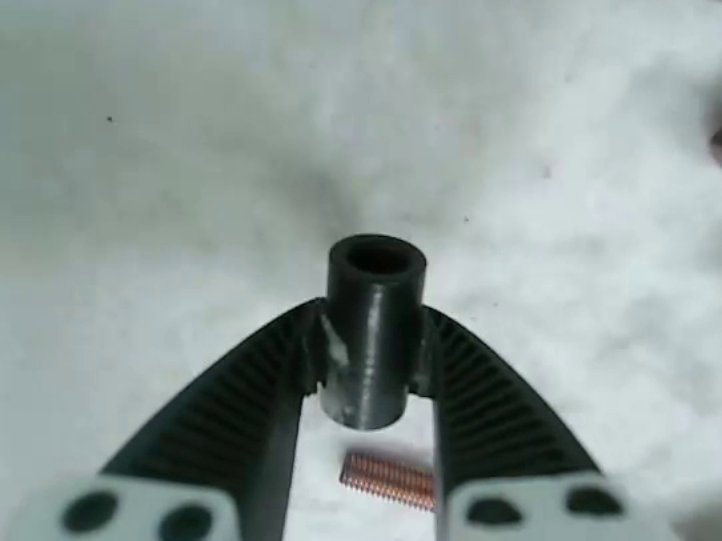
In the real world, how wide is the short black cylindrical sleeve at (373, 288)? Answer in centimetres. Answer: Close to 1.8 centimetres.
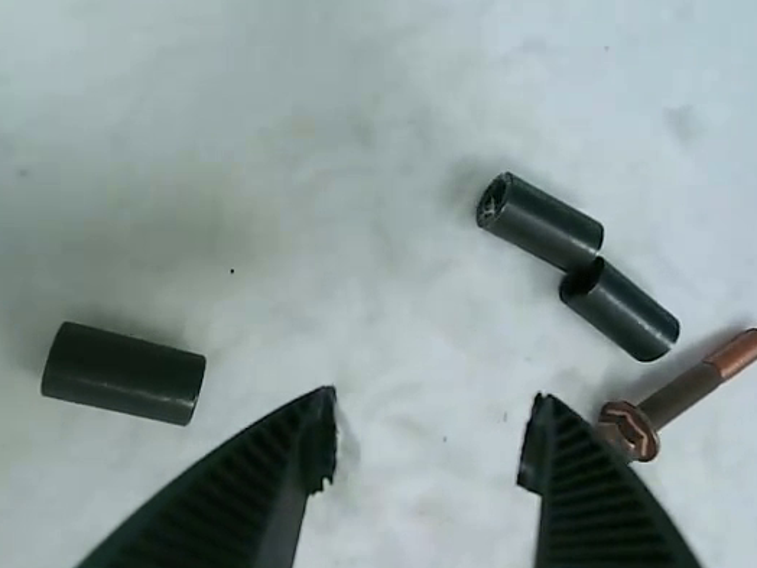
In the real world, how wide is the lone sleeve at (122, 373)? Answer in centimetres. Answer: Close to 1.7 centimetres.
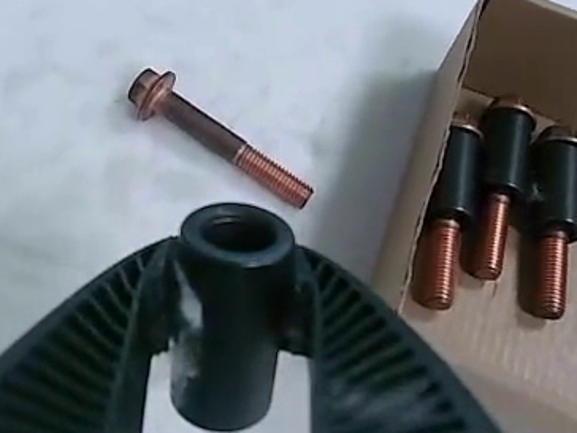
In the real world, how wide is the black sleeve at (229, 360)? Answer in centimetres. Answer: Close to 2.0 centimetres.
